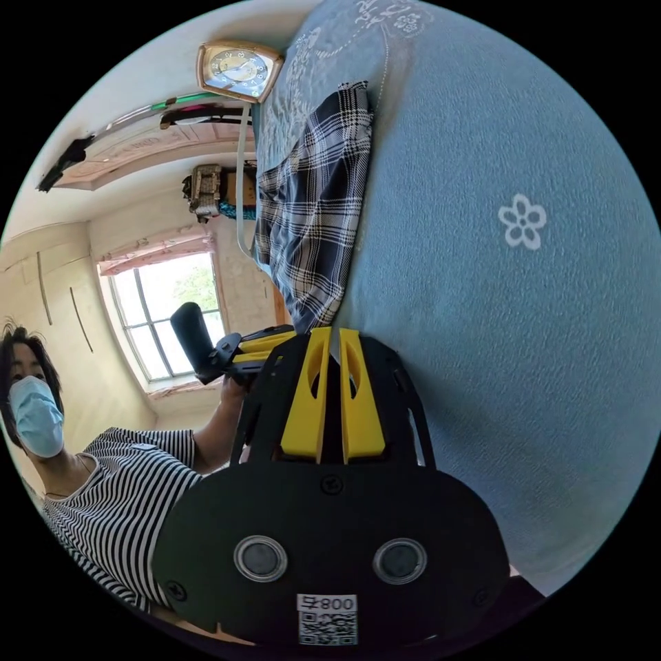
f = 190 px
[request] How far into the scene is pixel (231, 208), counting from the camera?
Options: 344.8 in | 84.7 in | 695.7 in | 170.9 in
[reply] 84.7 in
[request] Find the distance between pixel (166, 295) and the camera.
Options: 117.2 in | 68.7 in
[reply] 117.2 in
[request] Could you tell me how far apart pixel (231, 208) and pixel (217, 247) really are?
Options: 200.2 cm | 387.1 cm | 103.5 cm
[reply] 103.5 cm
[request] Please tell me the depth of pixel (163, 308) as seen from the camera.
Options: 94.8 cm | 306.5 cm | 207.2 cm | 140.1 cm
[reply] 306.5 cm
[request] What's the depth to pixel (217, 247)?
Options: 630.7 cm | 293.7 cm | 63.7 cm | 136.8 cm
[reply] 293.7 cm
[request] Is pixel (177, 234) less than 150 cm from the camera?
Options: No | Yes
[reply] No
